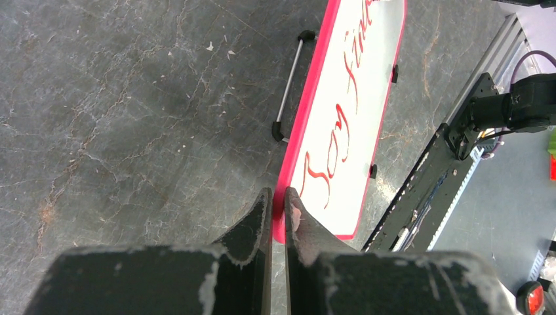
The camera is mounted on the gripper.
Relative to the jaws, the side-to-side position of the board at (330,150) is 3.7cm right.
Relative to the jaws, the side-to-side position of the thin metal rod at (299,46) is 2.7cm right.
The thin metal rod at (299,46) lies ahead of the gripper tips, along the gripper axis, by 27.6cm.
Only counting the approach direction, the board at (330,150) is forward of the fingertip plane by 5.3cm.
